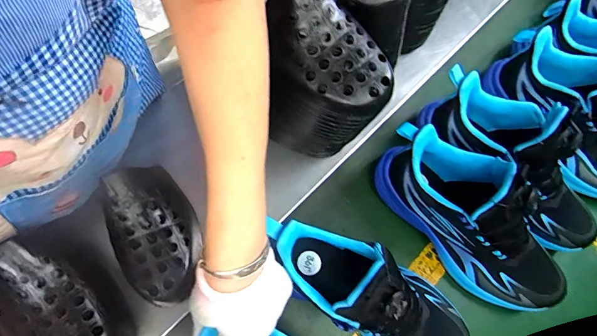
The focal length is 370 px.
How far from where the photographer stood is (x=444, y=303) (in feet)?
1.38

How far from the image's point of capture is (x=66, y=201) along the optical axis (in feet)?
1.22

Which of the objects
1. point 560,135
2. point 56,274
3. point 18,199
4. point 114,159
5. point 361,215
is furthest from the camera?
point 361,215

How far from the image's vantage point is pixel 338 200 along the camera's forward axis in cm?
49.3

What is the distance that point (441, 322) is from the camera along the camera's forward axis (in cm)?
39.8

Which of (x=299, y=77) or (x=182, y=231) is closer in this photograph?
(x=299, y=77)

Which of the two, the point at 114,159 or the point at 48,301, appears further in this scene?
the point at 114,159

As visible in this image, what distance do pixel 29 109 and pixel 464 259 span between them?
445mm

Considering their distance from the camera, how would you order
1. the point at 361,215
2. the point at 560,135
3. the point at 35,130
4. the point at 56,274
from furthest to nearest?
the point at 361,215
the point at 560,135
the point at 56,274
the point at 35,130

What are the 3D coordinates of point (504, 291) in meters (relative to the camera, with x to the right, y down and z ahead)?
(0.242, 0.145, 0.428)

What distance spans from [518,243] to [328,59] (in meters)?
0.30

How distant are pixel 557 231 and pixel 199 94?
45.4 centimetres

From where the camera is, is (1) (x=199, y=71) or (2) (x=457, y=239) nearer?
(1) (x=199, y=71)

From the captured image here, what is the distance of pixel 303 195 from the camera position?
471mm

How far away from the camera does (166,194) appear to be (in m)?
0.41

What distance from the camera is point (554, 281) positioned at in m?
0.41

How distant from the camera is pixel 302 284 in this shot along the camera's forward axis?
1.191ft

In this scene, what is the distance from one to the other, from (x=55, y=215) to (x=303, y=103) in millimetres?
284

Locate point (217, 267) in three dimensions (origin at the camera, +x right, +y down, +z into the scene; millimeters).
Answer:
(-63, 78, 285)

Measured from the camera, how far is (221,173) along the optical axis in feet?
0.88

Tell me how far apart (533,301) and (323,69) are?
0.36 meters

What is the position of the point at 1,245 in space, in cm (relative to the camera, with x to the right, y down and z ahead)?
(-25.2, 6.6, 31.0)

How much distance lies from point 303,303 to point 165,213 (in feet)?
0.64
